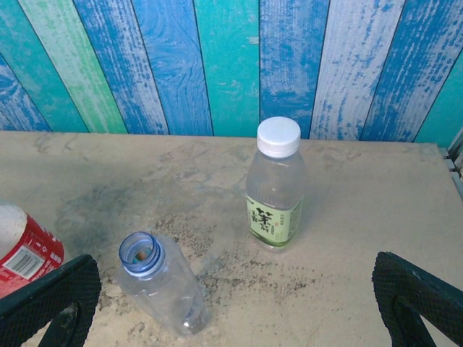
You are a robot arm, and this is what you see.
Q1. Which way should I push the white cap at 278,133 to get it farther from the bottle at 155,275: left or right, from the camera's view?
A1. Right.

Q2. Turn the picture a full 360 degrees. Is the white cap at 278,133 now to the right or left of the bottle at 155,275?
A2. Right.

